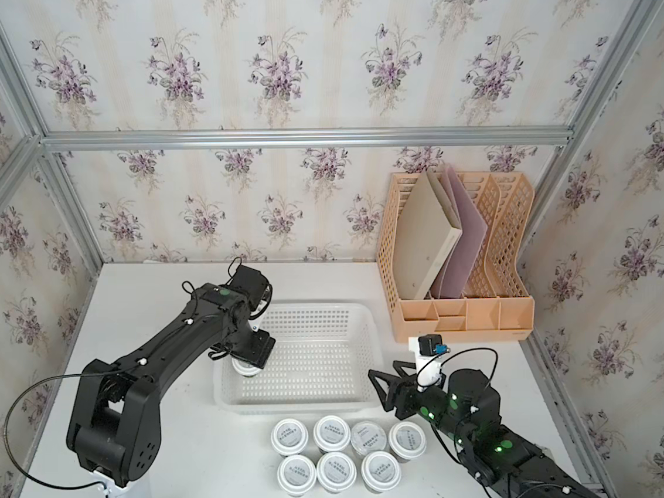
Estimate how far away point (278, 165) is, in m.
1.06
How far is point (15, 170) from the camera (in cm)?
84.8
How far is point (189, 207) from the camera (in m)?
1.15
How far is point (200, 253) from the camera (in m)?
1.24
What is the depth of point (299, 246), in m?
1.24
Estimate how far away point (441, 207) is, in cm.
92.1
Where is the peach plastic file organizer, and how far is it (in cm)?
(449, 244), 90.1 cm
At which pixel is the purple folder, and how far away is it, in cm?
(451, 277), 105.4 cm
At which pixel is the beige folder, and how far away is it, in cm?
(426, 218), 99.4 cm
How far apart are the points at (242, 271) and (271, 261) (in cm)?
51.8
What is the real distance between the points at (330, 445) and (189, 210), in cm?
70.9
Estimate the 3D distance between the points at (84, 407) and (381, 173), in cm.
87.2
